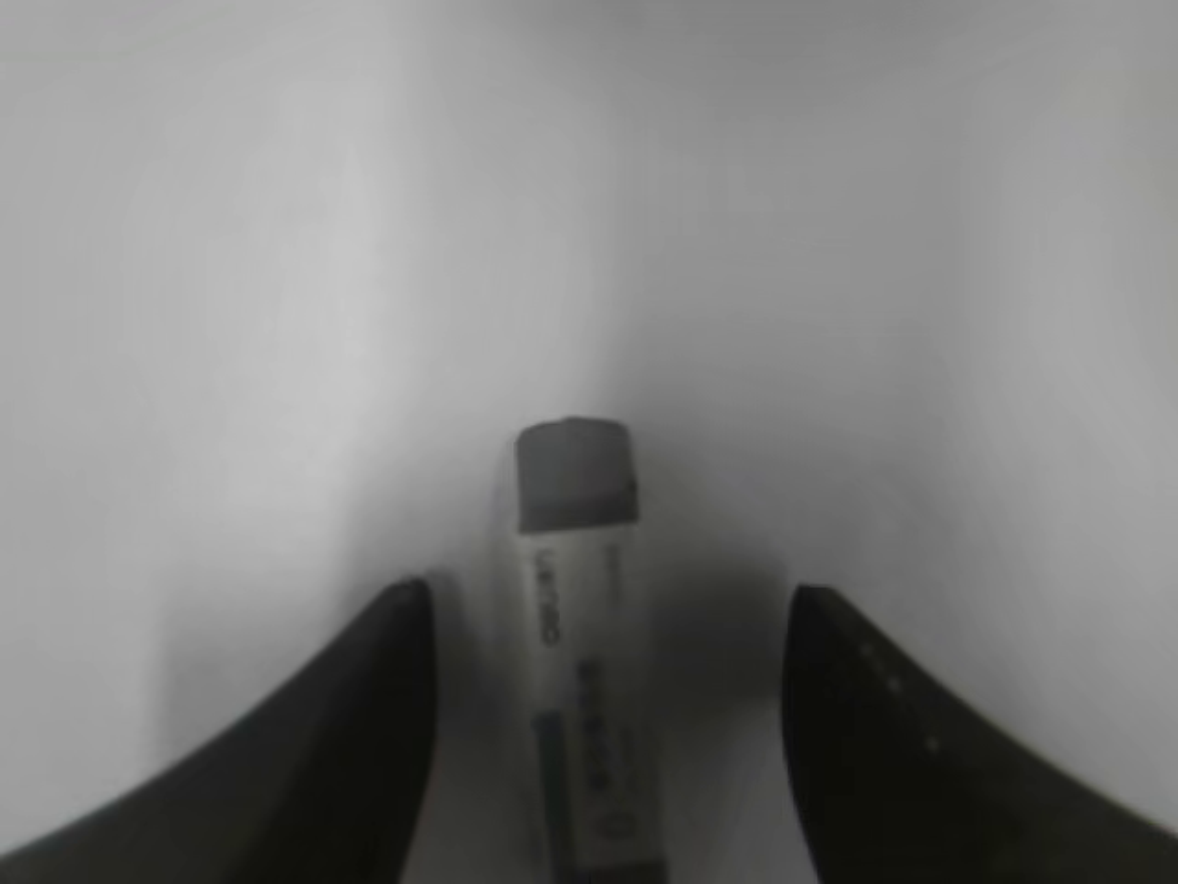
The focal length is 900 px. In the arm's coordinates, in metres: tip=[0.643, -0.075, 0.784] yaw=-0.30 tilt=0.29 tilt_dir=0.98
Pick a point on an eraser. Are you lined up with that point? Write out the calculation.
Eraser: at (588, 682)
Spot straight below the gripper: (609, 678)
Error right in the picture: about -0.004 m
Error up in the picture: about 0.002 m
Picture right, in the arm's axes = (cos(yaw), sin(yaw)) = (cos(-0.30), sin(-0.30)) = (0.955, -0.296)
Picture up, in the arm's axes = (-sin(yaw), cos(yaw)) = (0.296, 0.955)
Move = error right * picture right + error up * picture up = -0.004 * (0.955, -0.296) + 0.002 * (0.296, 0.955) = (-0.003, 0.003) m
Target = tip + move = (0.643, -0.075) + (-0.003, 0.003) = (0.640, -0.072) m
Distance to move = sqrt((-0.003)^2 + 0.003^2) = 0.004 m
Lined up (within 0.02 m)? 0.004 < 0.02, so yes
